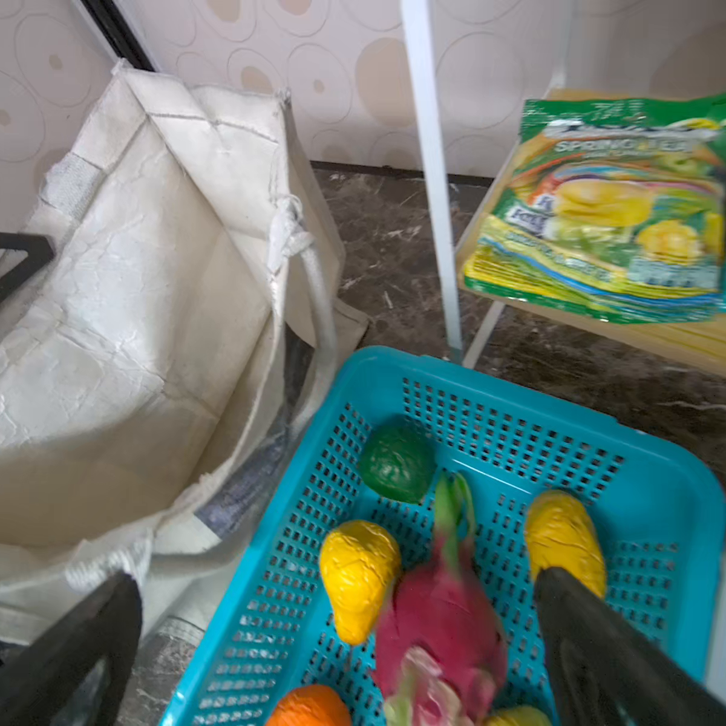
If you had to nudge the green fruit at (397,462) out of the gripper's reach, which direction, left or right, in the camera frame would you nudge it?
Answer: right
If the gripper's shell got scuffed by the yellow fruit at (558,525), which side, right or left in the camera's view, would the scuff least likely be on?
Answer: left
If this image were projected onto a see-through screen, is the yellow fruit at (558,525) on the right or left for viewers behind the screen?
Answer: left
